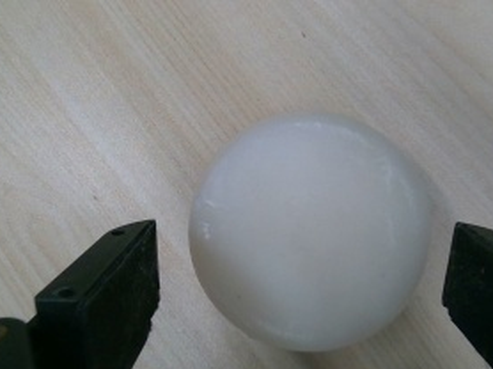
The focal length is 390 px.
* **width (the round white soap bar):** 59 millimetres
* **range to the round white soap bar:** 96 millimetres
